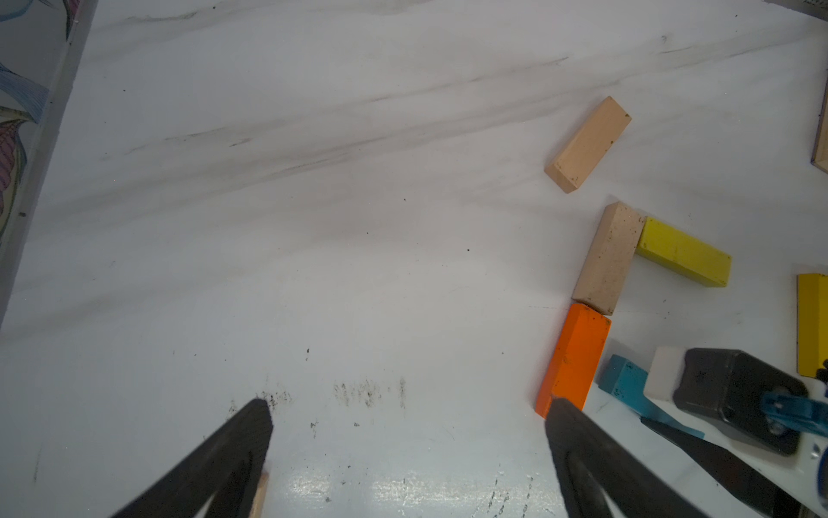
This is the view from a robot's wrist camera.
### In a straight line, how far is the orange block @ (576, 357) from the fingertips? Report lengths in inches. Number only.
7.3

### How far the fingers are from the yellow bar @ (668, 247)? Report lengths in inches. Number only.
10.9

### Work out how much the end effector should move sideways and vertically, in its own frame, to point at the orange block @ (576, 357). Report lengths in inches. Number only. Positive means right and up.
(5.1, -3.2)

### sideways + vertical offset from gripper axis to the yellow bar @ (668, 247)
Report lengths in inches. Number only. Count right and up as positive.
(8.8, -0.8)

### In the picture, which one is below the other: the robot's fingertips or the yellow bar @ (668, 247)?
the robot's fingertips

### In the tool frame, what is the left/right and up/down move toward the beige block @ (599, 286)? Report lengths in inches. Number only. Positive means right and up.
(6.0, -1.6)

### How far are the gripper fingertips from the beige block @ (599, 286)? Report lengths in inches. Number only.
8.2

